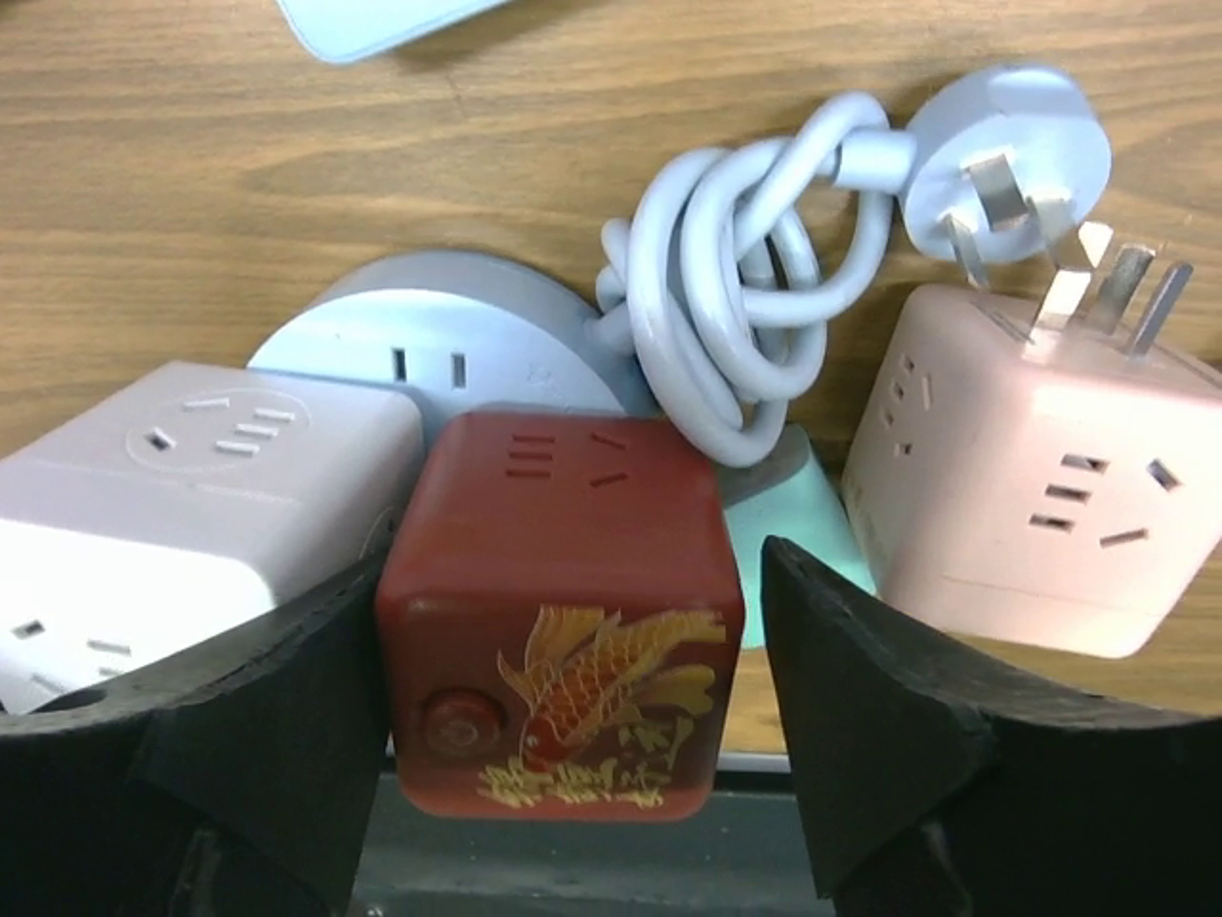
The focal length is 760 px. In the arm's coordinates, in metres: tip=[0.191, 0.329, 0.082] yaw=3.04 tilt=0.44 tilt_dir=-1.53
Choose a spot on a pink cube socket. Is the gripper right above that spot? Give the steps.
Pink cube socket: at (1041, 488)
Going straight down, the gripper lands at: (588, 561)
Offset right in the picture: about 0.082 m
Offset up in the picture: about 0.019 m
Picture right, in the arm's axes = (cos(yaw), sin(yaw)) = (cos(3.04), sin(3.04)) = (-0.995, 0.101)
Picture up, in the arm's axes = (-sin(yaw), cos(yaw)) = (-0.101, -0.995)
Move = offset right * picture right + offset up * picture up = 0.082 * (-0.995, 0.101) + 0.019 * (-0.101, -0.995) = (-0.084, -0.011) m
Target = tip + move = (0.191, 0.329) + (-0.084, -0.011) = (0.107, 0.318) m
Length of the move = sqrt((-0.084)^2 + (-0.011)^2) = 0.085 m
Lined up (within 0.02 m)? 0.085 >= 0.02, so no
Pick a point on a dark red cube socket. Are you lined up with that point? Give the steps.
Dark red cube socket: at (554, 612)
Going straight down, the gripper lands at: (588, 561)
Offset right in the picture: about -0.001 m
Offset up in the picture: about 0.015 m, after correcting for the viewing angle (in raw pixels, the point is below the landing spot)
Picture right, in the arm's axes = (cos(yaw), sin(yaw)) = (cos(3.04), sin(3.04)) = (-0.995, 0.101)
Picture up, in the arm's axes = (-sin(yaw), cos(yaw)) = (-0.101, -0.995)
Move = offset right * picture right + offset up * picture up = -0.001 * (-0.995, 0.101) + 0.015 * (-0.101, -0.995) = (-0.001, -0.015) m
Target = tip + move = (0.191, 0.329) + (-0.001, -0.015) = (0.190, 0.314) m
Length of the move = sqrt((-0.001)^2 + (-0.015)^2) = 0.015 m
Lined up (within 0.02 m)? 0.015 < 0.02, so yes
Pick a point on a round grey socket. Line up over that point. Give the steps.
Round grey socket: at (449, 316)
Going straight down, the gripper lands at: (588, 561)
Offset right in the picture: about -0.028 m
Offset up in the picture: about 0.044 m
Picture right, in the arm's axes = (cos(yaw), sin(yaw)) = (cos(3.04), sin(3.04)) = (-0.995, 0.101)
Picture up, in the arm's axes = (-sin(yaw), cos(yaw)) = (-0.101, -0.995)
Move = offset right * picture right + offset up * picture up = -0.028 * (-0.995, 0.101) + 0.044 * (-0.101, -0.995) = (0.023, -0.047) m
Target = tip + move = (0.191, 0.329) + (0.023, -0.047) = (0.214, 0.282) m
Length of the move = sqrt(0.023^2 + (-0.047)^2) = 0.052 m
Lined up already (within 0.02 m)? 0.052 >= 0.02, so no
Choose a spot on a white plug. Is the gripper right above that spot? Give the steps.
White plug: at (1003, 163)
Going straight down, the gripper lands at: (588, 561)
Offset right in the picture: about 0.076 m
Offset up in the picture: about 0.071 m
Picture right, in the arm's axes = (cos(yaw), sin(yaw)) = (cos(3.04), sin(3.04)) = (-0.995, 0.101)
Picture up, in the arm's axes = (-sin(yaw), cos(yaw)) = (-0.101, -0.995)
Move = offset right * picture right + offset up * picture up = 0.076 * (-0.995, 0.101) + 0.071 * (-0.101, -0.995) = (-0.083, -0.063) m
Target = tip + move = (0.191, 0.329) + (-0.083, -0.063) = (0.108, 0.266) m
Length of the move = sqrt((-0.083)^2 + (-0.063)^2) = 0.104 m
Lined up (within 0.02 m)? 0.104 >= 0.02, so no
